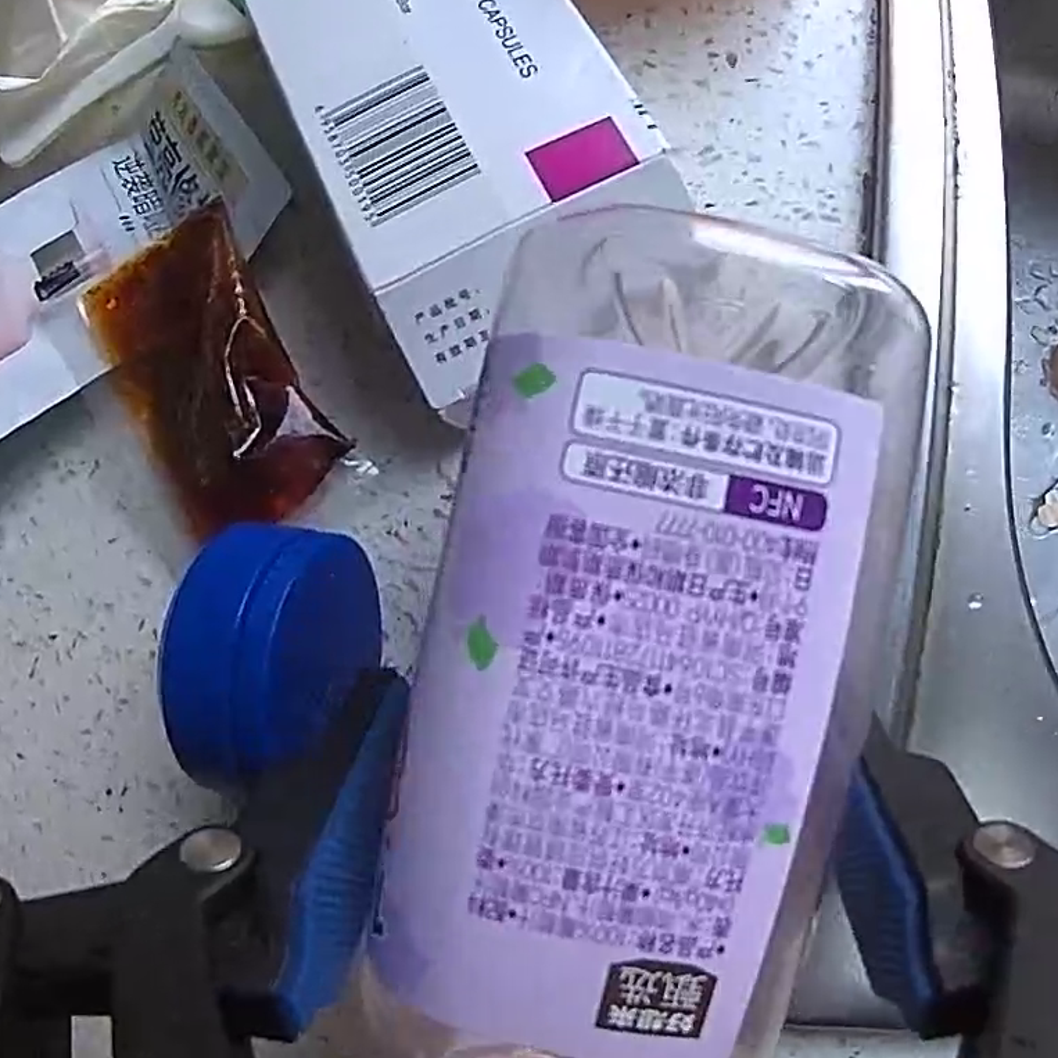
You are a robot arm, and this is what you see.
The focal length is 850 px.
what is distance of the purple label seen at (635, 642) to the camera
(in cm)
8.1cm

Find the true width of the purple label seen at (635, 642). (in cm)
4.2cm

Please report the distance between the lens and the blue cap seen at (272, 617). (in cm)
10.6cm

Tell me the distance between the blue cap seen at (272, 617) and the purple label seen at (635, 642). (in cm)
5.3cm

